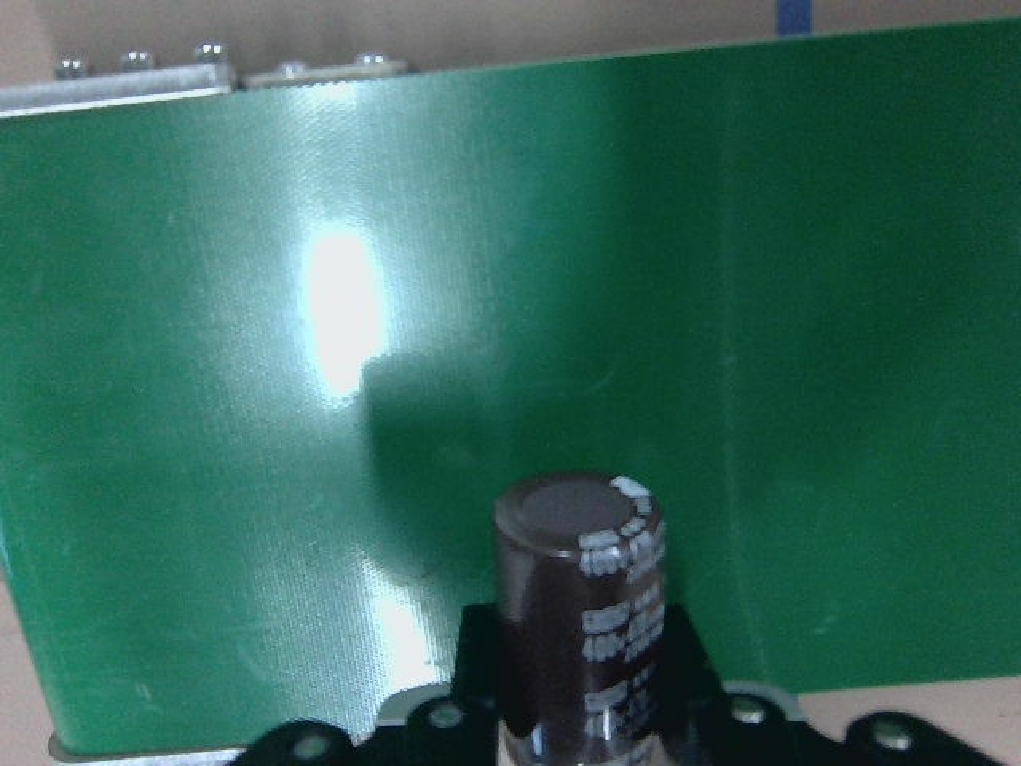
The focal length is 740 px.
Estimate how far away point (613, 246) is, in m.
0.154
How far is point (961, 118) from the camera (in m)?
0.148
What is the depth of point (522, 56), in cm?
20.4
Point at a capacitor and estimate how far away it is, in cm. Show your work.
Position in the image: (579, 535)
Opposite edges: (500, 619), (662, 619)
Apparent span = 662 − 500 = 162 px
Physical span ≈ 2.9 cm
Depth = focal length × physical span / apparent span = 740 × 2.9 / 162 = 13.2 cm
